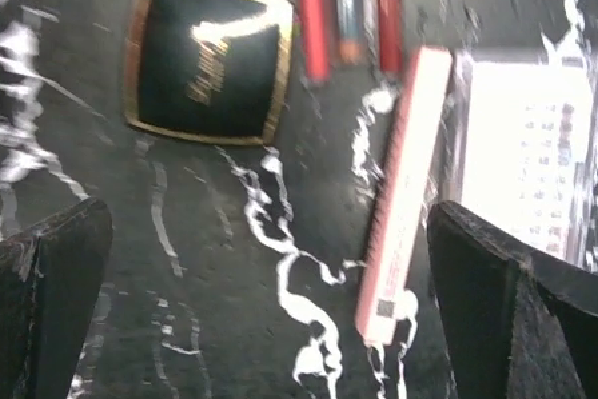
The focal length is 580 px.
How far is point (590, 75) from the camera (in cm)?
25.9
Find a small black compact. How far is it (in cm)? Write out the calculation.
Pixel: (210, 27)
Edge pixels: (127, 49), (288, 75)
Size in the image = sqrt((288 - 127)^2 + (75 - 49)^2) = 163 px
True size ≈ 6.6 cm
Distance = focal length * true size / size in the image = 580 * 6.6 / 163 = 23.5 cm
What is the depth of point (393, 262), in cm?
25.0
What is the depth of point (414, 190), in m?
0.247
